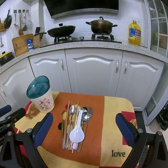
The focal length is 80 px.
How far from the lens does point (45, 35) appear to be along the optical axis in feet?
3.378

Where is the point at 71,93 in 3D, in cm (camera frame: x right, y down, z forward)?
(-7.3, 5.3, 45.4)

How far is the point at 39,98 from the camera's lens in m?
0.274

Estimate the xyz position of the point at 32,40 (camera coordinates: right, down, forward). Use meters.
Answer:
(-0.753, -0.671, 0.871)

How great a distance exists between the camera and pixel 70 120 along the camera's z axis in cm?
30.2

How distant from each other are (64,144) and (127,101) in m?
0.363

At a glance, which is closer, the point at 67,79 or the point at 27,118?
the point at 27,118

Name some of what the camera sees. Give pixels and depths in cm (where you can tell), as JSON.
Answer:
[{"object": "glass door", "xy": [163, 51]}, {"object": "black bag", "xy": [164, 119]}, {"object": "white ceramic spoon", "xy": [77, 132], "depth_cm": 24.5}, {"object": "speckled counter", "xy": [82, 45], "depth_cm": 52.5}, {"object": "fork", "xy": [89, 113], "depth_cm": 31.6}, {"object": "oil bottle", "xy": [134, 33], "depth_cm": 67.4}]

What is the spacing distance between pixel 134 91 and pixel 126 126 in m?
0.739

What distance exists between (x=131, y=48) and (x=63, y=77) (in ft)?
2.060

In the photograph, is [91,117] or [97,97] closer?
[91,117]

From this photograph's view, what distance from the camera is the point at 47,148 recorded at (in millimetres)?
195

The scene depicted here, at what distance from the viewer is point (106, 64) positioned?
0.592m

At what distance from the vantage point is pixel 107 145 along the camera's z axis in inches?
8.12

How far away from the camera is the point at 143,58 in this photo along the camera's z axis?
47.7cm

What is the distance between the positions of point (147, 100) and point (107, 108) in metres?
0.702

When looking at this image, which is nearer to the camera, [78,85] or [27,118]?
[27,118]

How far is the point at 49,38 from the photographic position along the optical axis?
3.516ft
